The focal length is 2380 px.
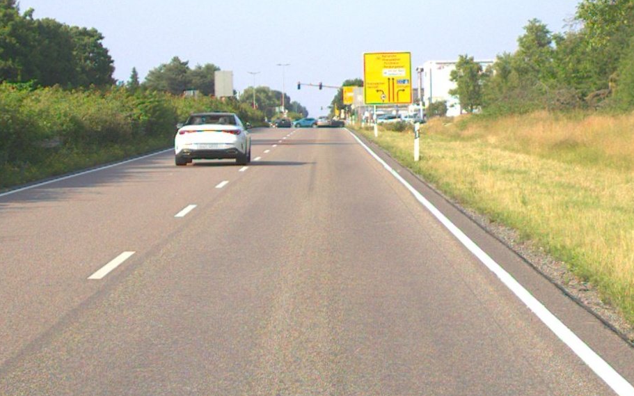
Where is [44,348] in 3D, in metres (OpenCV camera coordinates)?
(-1.65, 0.91, 14.53)

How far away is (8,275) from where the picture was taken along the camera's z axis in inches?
834

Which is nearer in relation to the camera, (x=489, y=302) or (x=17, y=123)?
(x=489, y=302)

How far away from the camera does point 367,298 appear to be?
18.9m

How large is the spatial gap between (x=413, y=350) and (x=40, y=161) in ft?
120

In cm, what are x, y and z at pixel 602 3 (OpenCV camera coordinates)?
(769, -521, 6403)

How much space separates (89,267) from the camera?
22252mm

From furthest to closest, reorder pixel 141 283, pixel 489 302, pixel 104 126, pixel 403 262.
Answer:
pixel 104 126 → pixel 403 262 → pixel 141 283 → pixel 489 302

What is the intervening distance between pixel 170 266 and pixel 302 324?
233 inches

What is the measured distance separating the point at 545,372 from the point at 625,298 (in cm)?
553

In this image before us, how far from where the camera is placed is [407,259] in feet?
78.0

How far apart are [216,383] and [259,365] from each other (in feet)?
3.32

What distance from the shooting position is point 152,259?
2346cm

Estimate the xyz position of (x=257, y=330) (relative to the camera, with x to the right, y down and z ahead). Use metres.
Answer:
(-0.41, 0.89, 16.17)

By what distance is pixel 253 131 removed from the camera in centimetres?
6079

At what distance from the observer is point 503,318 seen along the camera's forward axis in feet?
56.1

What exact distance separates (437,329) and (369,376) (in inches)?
112

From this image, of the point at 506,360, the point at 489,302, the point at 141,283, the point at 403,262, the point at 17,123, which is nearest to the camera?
the point at 506,360

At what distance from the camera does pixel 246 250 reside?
2503cm

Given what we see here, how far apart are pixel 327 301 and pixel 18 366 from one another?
201 inches

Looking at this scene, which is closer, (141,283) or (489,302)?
(489,302)

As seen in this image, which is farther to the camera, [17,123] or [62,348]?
[17,123]

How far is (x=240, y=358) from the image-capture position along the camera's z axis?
1451 cm
